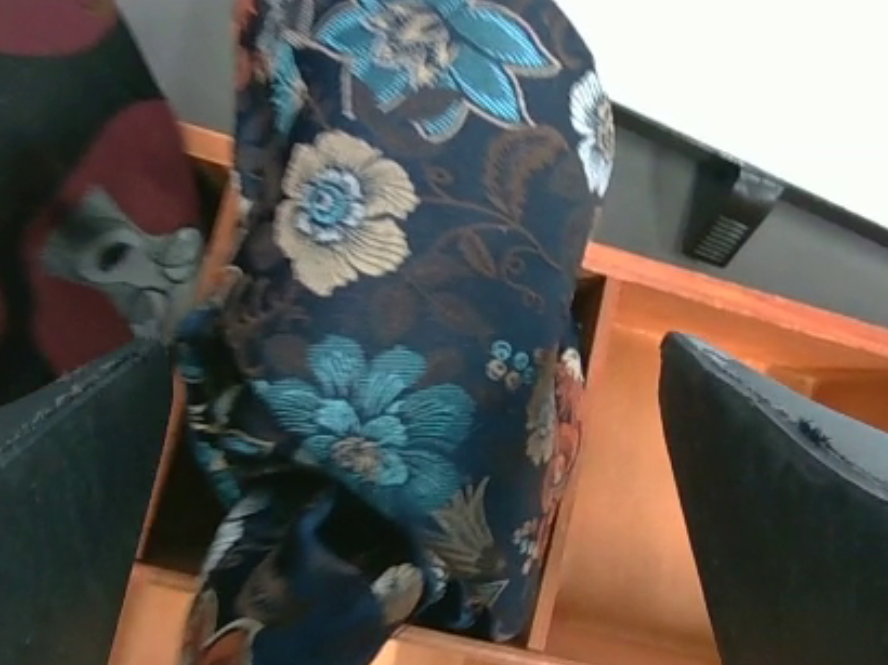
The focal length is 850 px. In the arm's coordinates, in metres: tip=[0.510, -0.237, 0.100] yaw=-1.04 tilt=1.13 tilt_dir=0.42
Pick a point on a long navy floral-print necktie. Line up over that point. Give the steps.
Long navy floral-print necktie: pixel (382, 364)
Going straight down, the gripper lands at: (410, 357)
Gap right in the image: about -0.009 m
Gap up in the image: about -0.004 m
Image right, in the arm's axes = (cos(yaw), sin(yaw)) = (cos(-1.04), sin(-1.04)) = (0.506, -0.862)
Image up, in the arm's axes = (-sin(yaw), cos(yaw)) = (0.862, 0.506)
Move = gap right * image right + gap up * image up = -0.009 * (0.506, -0.862) + (-0.004) * (0.862, 0.506) = (-0.008, 0.006) m
New position = tip + move = (0.510, -0.237) + (-0.008, 0.006) = (0.502, -0.231) m
Length of the move = sqrt((-0.008)^2 + 0.006^2) = 0.010 m
Lined up before the move (within 0.02 m)? 0.010 < 0.02, so yes
